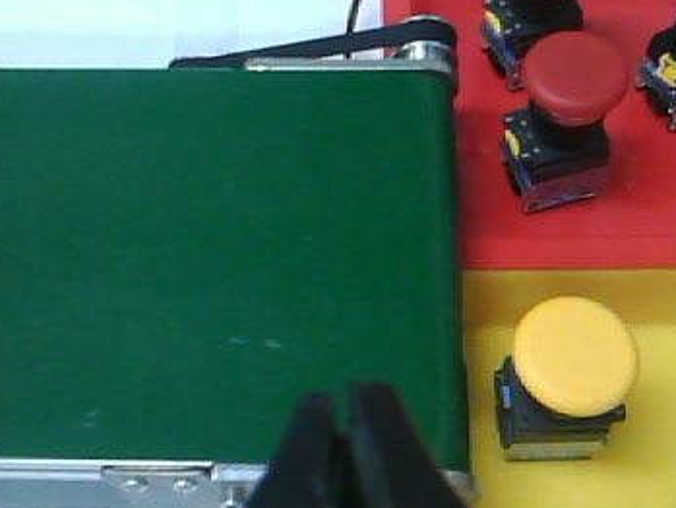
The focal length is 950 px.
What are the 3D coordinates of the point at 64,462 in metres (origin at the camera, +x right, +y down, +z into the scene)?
(-0.083, 0.063, 0.294)

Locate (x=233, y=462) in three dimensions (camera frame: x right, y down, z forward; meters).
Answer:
(-0.031, 0.062, 0.290)

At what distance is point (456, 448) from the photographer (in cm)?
29.1

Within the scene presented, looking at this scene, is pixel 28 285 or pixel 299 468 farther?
pixel 28 285

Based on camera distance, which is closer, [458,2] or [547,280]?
[547,280]

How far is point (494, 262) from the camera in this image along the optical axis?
357mm

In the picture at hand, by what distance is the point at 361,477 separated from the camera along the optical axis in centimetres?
9.2

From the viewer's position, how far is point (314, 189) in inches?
13.03

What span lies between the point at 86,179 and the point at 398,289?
0.383 feet

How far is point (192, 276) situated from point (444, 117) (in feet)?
0.35

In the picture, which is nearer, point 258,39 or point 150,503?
point 150,503

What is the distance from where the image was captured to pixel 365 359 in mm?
303

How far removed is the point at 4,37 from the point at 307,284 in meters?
0.23

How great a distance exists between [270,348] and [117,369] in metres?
0.05

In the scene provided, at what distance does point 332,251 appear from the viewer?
0.32 meters

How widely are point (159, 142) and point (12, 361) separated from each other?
0.297ft

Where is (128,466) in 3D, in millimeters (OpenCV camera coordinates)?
(-63, 64, 293)

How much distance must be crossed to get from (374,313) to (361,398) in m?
0.20

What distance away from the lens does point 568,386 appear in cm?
28.7

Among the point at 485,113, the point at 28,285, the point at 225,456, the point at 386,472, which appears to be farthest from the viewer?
the point at 485,113

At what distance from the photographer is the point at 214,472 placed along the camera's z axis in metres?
0.29

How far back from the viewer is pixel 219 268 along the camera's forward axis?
12.56 inches

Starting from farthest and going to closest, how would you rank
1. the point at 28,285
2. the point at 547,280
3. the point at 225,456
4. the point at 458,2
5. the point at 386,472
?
the point at 458,2
the point at 547,280
the point at 28,285
the point at 225,456
the point at 386,472
